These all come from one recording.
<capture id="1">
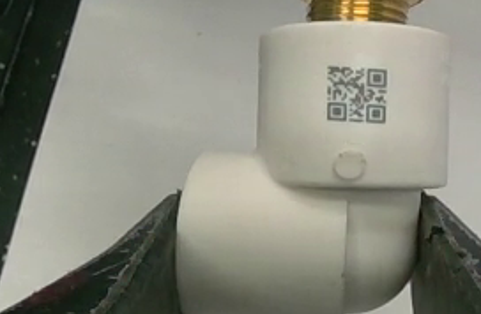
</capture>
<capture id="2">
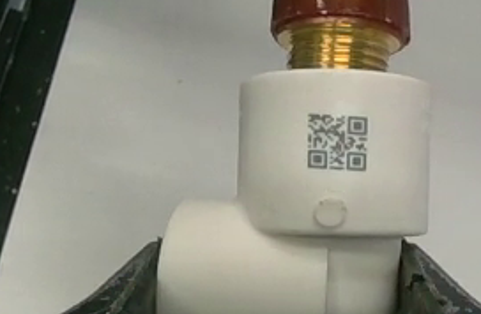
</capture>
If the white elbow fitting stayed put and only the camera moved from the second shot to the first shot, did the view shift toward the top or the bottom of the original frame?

the bottom

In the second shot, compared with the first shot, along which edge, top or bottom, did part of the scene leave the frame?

bottom

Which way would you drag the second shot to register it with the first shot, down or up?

up

